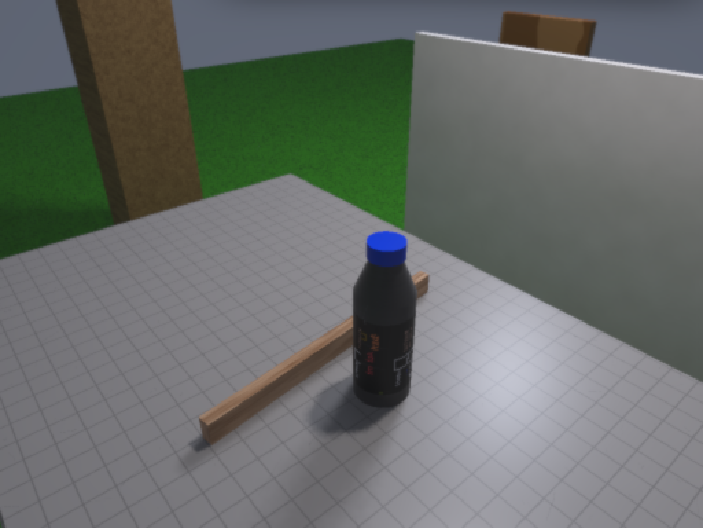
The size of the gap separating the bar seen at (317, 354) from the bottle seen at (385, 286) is 3.1 centimetres.
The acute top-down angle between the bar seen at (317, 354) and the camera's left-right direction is 47°.
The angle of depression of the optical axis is 31°.
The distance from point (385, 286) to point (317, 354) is 11.9 centimetres.
